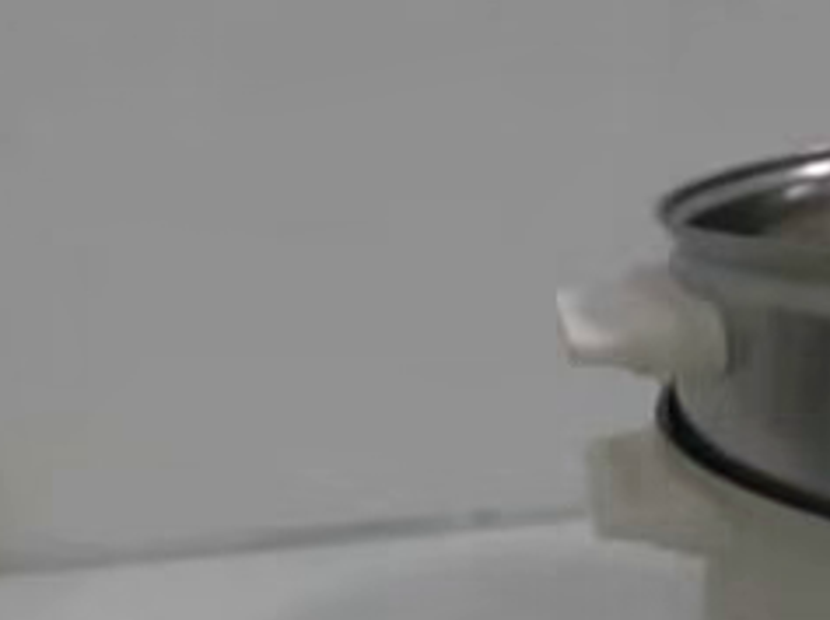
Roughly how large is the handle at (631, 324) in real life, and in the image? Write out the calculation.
Real size ~ 4.7 cm
Edge pixels: (562, 324), (723, 324)
Apparent size = 723 - 562 = 161 px
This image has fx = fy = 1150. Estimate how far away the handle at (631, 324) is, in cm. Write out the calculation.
Distance = focal length * real size / apparent size = 1150 * 4.7 / 161 = 33.6 cm
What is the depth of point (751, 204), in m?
0.427
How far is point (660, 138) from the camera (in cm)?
63.6
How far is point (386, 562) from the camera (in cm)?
68.8
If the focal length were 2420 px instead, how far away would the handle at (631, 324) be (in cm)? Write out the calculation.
Distance = focal length * real size / apparent size = 2420 * 4.7 / 161 = 70.6 cm
